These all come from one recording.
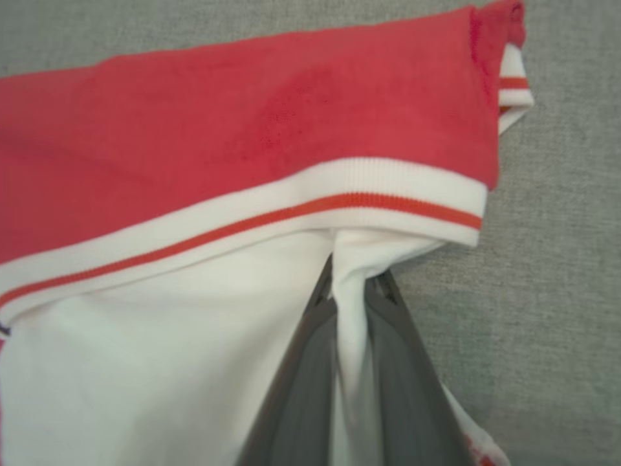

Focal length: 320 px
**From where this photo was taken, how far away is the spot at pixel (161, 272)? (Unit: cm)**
10.8

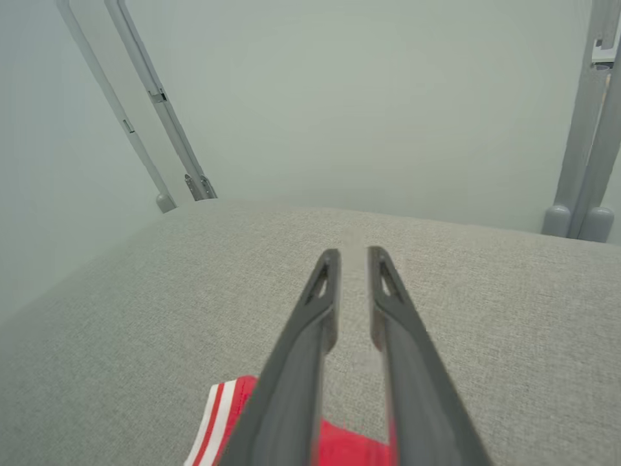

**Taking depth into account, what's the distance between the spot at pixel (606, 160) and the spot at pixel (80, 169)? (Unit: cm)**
106.7

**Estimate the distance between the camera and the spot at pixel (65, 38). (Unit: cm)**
75.1

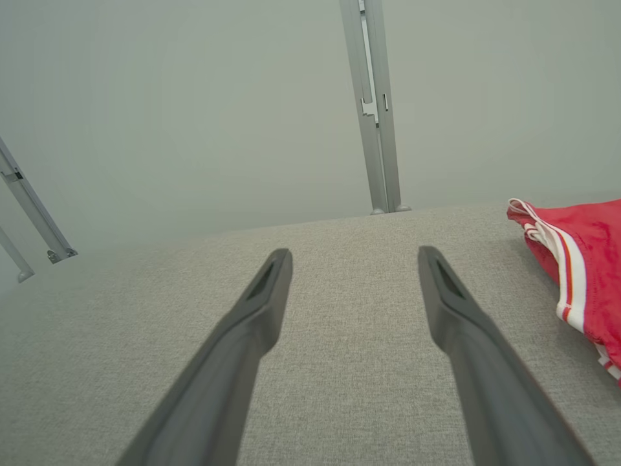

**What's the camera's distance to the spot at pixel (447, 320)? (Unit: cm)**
7.9

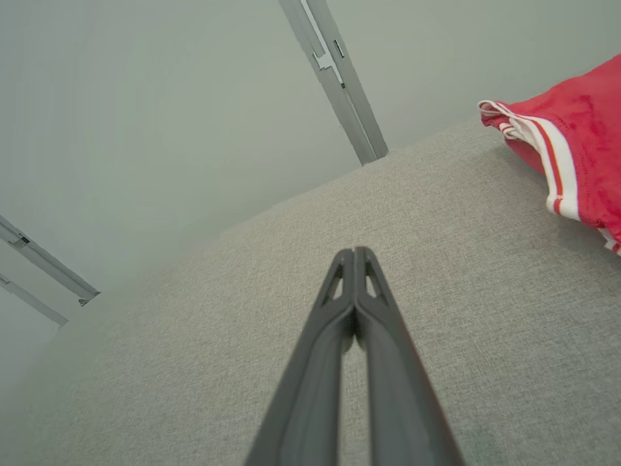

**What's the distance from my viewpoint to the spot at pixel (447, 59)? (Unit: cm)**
61.9

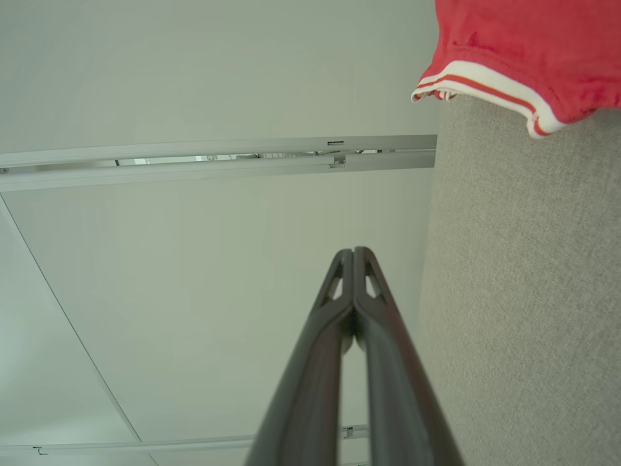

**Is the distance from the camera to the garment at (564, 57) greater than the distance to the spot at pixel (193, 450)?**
no

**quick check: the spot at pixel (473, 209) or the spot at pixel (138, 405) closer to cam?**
spot at pixel (473, 209)

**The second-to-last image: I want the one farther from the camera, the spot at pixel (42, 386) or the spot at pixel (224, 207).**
spot at pixel (224, 207)

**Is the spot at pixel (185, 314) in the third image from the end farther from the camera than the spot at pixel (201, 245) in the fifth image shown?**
no

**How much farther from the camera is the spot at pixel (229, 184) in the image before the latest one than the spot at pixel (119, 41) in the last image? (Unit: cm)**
19.9

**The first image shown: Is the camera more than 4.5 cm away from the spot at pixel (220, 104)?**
yes

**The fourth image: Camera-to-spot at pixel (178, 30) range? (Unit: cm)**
64.2

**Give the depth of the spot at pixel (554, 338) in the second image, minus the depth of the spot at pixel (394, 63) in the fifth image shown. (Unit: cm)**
-41.3

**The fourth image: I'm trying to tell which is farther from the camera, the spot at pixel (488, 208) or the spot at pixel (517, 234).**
spot at pixel (488, 208)

